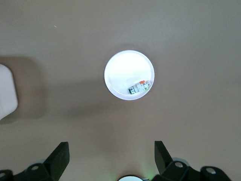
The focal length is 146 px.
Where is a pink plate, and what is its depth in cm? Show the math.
Position in the image: (128, 74)
Endpoints: (104, 75), (154, 75)
Apparent size = 154 - 104 = 50 px
Actual size ≈ 18.5 cm
Distance = focal length * actual size / apparent size = 146 * 18.5 / 50 = 54.0 cm
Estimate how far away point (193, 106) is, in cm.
58.0
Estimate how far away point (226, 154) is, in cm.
62.9
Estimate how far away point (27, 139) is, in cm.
63.6
